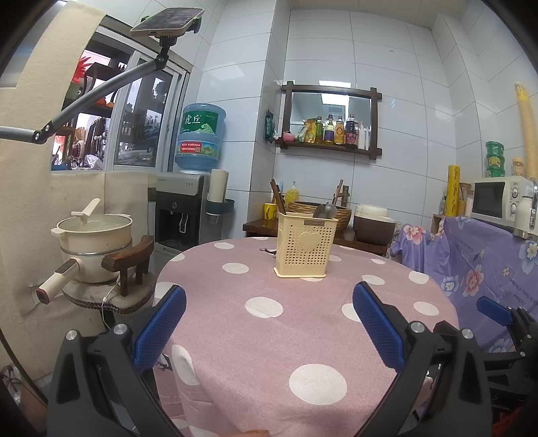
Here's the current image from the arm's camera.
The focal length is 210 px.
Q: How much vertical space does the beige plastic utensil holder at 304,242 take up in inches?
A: 5.8 inches.
